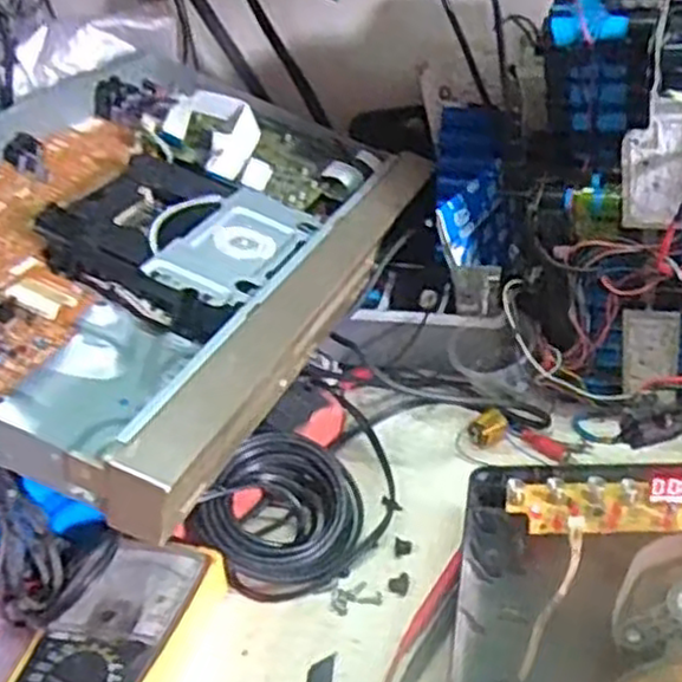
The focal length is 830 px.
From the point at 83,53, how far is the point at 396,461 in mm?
429

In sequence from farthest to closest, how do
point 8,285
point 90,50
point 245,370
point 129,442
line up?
point 90,50 → point 8,285 → point 245,370 → point 129,442

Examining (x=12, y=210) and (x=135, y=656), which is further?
(x=12, y=210)

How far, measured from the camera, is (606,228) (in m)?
0.528

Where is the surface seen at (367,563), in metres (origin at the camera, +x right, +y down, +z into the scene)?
(0.019, 0.150, 0.559)

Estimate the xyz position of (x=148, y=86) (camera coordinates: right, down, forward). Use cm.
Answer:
(-16.2, -21.8, 77.1)

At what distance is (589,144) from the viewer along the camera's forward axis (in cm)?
54.1

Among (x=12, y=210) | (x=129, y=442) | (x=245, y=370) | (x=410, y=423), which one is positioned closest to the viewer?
(x=129, y=442)

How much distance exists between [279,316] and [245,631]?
0.202 meters

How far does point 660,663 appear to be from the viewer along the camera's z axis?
0.405 m

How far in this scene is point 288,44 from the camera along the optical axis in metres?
0.761

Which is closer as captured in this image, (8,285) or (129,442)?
(129,442)

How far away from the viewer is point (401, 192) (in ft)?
2.154

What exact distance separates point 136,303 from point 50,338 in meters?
0.059

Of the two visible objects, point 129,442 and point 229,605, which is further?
point 229,605

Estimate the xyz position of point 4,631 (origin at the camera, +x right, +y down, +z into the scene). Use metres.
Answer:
(-0.202, 0.178, 0.537)

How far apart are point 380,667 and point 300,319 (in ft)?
0.708

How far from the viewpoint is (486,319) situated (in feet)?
2.112

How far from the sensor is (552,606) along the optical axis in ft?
1.534

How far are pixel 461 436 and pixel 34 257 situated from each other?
1.052 feet

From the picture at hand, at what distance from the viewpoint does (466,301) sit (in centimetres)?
64.2

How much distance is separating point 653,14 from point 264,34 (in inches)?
14.52

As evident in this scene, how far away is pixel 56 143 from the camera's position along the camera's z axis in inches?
26.40
